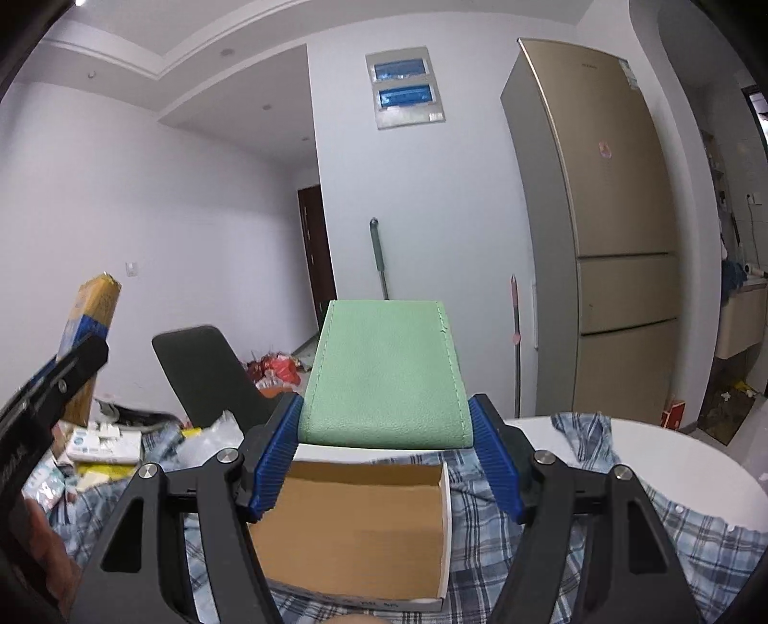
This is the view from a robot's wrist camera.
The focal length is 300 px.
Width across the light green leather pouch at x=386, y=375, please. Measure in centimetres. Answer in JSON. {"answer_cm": 7}
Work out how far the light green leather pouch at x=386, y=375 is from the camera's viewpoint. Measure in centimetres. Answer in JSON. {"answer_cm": 13}
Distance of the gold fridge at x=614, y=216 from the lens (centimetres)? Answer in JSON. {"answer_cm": 68}
